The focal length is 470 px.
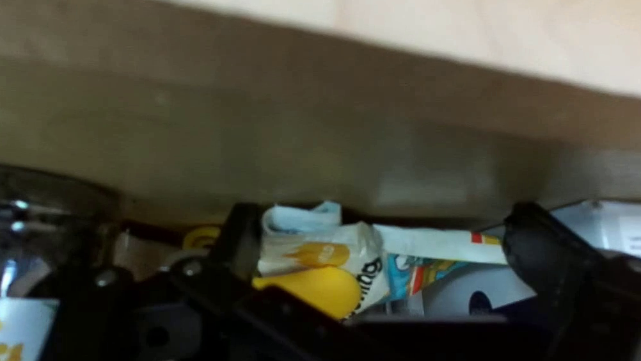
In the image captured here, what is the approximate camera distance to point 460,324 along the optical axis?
98 millimetres

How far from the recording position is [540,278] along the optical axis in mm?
144

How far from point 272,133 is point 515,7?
0.041m

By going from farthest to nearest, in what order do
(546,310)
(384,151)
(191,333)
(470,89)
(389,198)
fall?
(546,310) > (389,198) > (191,333) > (384,151) > (470,89)

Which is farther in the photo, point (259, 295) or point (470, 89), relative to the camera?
point (259, 295)

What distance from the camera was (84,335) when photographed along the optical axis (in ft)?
0.284

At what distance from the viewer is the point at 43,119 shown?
73mm

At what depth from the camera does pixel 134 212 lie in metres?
0.146

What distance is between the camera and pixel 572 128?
81 mm

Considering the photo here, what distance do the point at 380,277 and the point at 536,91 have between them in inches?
4.57

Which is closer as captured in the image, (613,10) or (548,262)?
(613,10)

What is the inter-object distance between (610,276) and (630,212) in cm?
5.1

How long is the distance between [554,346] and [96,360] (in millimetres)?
78

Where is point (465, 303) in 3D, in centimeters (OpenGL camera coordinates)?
(6.6, -5.7, -22.0)

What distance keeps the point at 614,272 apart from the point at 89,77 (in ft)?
0.388

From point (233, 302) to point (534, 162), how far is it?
0.071 metres

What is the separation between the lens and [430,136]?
0.275ft

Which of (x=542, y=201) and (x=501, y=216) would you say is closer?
(x=542, y=201)

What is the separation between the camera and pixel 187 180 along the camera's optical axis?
11.2cm

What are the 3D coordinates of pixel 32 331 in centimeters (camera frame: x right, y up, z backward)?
(-5.4, -2.9, -8.6)

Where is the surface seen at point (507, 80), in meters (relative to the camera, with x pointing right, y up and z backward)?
(0.025, 0.013, -0.064)

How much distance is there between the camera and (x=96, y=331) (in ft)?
0.287

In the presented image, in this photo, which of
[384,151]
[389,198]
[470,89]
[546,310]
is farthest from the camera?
[546,310]
